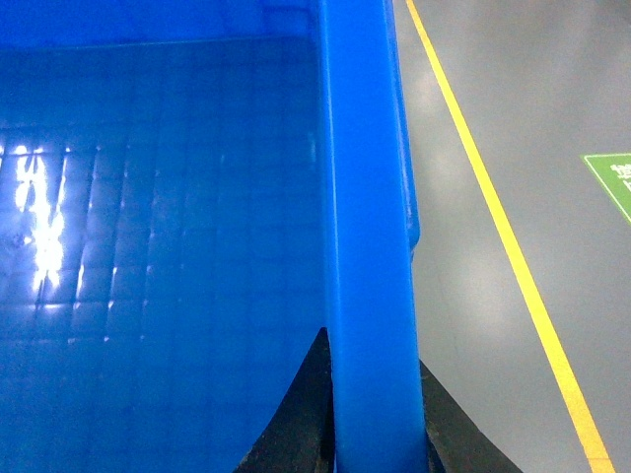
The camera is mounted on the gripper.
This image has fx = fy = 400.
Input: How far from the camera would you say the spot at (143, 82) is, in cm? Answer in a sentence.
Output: From the viewpoint of this photo, the spot at (143, 82) is 27.4cm away.
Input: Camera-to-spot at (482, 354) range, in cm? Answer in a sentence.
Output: The range from the camera to the spot at (482, 354) is 118.3cm.
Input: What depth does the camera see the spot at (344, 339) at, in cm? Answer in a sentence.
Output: The spot at (344, 339) sits 7.2cm from the camera.
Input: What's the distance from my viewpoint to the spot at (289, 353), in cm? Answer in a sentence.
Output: The spot at (289, 353) is at a depth of 22.2cm.
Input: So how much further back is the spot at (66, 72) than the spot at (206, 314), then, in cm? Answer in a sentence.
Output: Subtracting the depth of the spot at (206, 314) from that of the spot at (66, 72) gives 4.8cm.
